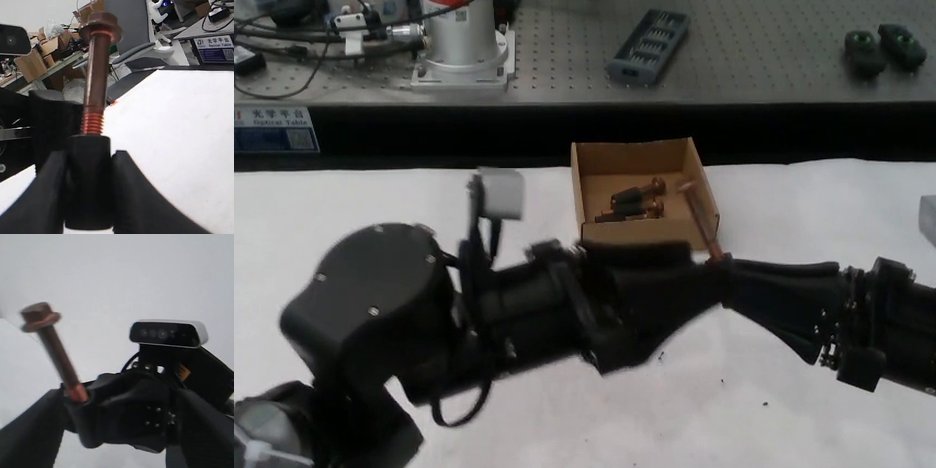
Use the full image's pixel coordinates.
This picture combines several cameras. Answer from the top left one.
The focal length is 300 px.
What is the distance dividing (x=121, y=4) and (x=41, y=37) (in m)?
0.550

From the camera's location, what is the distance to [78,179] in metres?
0.108

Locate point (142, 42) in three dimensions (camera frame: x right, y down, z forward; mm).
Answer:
(115, -334, 1350)

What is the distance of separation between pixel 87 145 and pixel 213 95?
0.503 m

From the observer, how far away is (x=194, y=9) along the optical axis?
281.2 centimetres

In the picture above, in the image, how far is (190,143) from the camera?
0.477 m

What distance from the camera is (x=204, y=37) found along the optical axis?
0.667 m

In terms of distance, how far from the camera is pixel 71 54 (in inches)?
70.76

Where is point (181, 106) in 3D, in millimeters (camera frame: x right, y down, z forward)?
(124, -20, 591)

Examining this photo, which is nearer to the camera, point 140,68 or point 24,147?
point 24,147

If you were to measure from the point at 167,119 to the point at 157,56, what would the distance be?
808 millimetres

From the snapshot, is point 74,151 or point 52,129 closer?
point 74,151

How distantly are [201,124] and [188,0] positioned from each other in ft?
8.444

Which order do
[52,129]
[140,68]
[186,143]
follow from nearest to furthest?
[52,129]
[186,143]
[140,68]

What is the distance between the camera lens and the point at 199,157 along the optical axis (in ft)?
1.437

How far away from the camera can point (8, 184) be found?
64.2 centimetres

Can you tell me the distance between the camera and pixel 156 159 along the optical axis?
1.573ft
